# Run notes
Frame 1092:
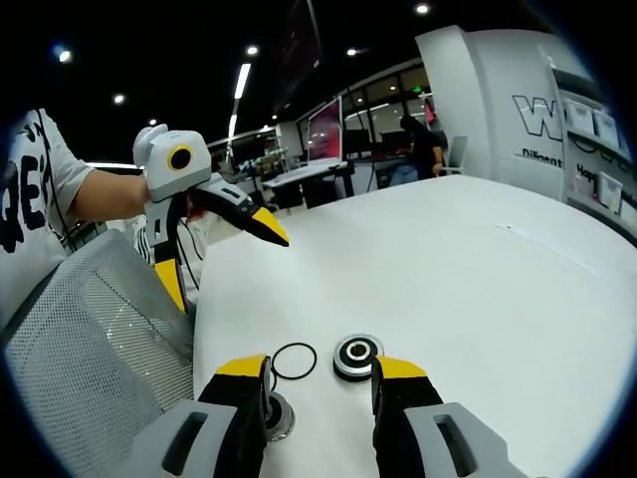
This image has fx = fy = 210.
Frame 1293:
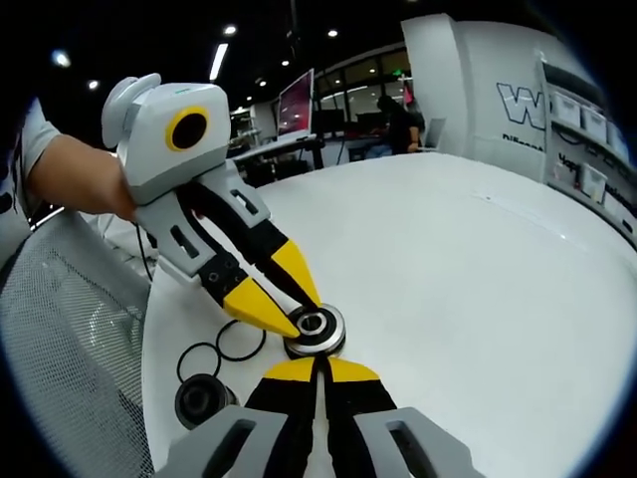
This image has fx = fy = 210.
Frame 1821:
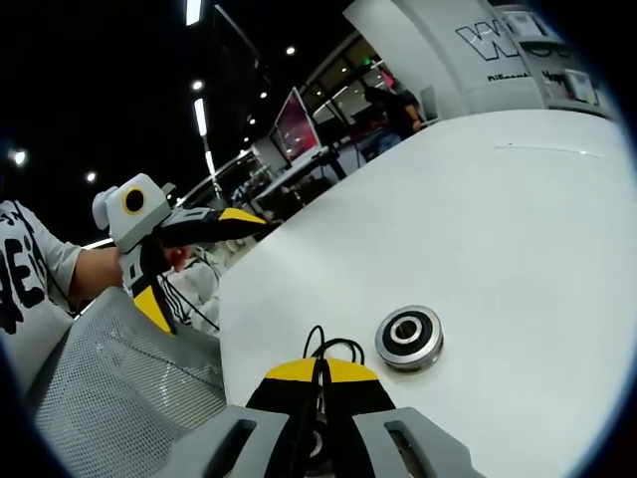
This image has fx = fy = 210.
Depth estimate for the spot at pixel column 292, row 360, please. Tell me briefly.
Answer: I'd say 6.5 in.
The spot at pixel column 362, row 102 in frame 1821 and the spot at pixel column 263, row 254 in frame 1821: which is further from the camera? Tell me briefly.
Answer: That's the spot at pixel column 362, row 102 in frame 1821.
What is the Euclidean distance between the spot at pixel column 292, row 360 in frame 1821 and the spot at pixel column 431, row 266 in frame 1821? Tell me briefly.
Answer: 5.7 in
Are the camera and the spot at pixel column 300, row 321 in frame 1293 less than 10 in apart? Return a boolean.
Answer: True
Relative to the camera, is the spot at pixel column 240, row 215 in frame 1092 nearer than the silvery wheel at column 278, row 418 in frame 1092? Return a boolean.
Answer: False
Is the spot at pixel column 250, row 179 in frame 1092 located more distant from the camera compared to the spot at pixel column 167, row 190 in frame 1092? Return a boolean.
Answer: True
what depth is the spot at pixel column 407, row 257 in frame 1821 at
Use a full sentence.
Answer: The camera is 7.6 in from the spot at pixel column 407, row 257 in frame 1821.
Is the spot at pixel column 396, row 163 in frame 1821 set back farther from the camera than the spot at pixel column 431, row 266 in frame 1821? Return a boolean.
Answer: True
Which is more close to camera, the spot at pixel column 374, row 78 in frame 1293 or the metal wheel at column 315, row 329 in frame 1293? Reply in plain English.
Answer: Going with the metal wheel at column 315, row 329 in frame 1293.
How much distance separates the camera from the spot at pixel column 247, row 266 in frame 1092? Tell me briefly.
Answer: I'd say 14.6 in.
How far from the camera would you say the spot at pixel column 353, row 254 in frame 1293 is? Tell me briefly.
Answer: Depth: 8.9 in.
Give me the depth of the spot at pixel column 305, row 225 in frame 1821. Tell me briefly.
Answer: Looks like 18.0 in.
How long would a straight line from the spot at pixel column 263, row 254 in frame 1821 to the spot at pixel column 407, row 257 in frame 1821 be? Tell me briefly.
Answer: They're about 12.8 in apart.
